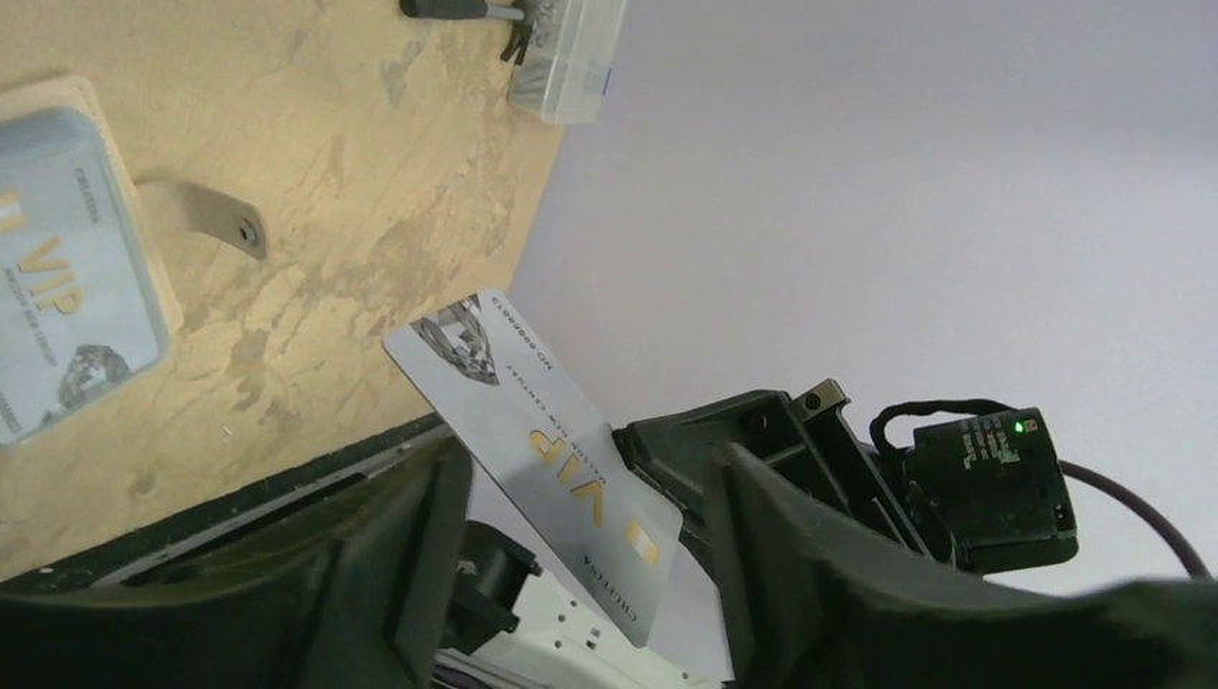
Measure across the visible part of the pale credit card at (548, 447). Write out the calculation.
Physical span ≈ 8.6 cm
Opposite edges: (437, 313), (663, 586)
Span in pixels = √((663 − 437)² + (586 − 313)²) = 354 px
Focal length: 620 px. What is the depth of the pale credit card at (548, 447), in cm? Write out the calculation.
Depth = focal length × physical span / span in pixels = 620 × 8.6 / 354 = 15.1 cm
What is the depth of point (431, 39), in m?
0.369
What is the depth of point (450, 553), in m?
0.138
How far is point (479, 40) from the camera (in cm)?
42.4
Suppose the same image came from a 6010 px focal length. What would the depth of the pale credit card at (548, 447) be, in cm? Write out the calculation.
Depth = focal length × physical span / span in pixels = 6010 × 8.6 / 354 = 146.0 cm
